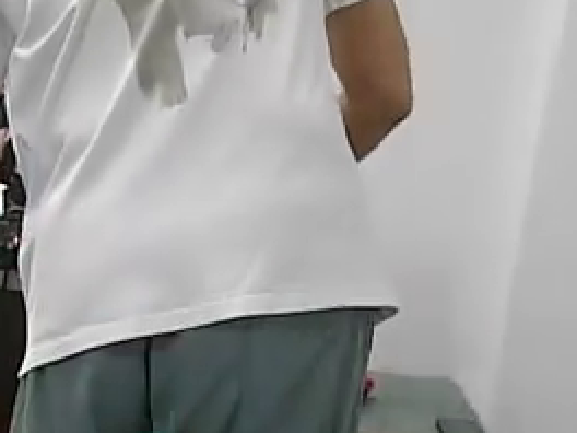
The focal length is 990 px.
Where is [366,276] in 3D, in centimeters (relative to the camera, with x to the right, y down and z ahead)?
(8.3, 6.5, 107.9)

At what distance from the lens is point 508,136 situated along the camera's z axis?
233.8 centimetres

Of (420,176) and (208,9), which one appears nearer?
(208,9)

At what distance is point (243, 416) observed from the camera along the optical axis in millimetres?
995

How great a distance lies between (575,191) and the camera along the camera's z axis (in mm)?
2106

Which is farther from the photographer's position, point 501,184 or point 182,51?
point 501,184

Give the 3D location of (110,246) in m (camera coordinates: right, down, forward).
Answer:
(-0.183, 0.029, 1.017)

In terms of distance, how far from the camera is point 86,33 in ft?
3.43

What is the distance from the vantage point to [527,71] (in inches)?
92.01

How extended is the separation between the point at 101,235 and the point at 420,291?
141.8 centimetres

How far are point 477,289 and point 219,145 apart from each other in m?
1.40

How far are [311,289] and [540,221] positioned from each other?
125.2cm

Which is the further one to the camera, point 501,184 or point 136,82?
point 501,184

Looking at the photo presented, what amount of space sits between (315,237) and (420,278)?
132.6 cm

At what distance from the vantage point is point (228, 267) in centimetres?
101.3

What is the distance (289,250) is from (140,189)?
0.17 m

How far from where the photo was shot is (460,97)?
2347 mm

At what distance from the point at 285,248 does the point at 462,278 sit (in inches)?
53.70

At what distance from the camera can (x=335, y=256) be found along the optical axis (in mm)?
1060

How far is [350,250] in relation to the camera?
3.532 ft

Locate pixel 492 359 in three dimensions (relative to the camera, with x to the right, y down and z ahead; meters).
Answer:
(0.447, 0.316, 2.224)
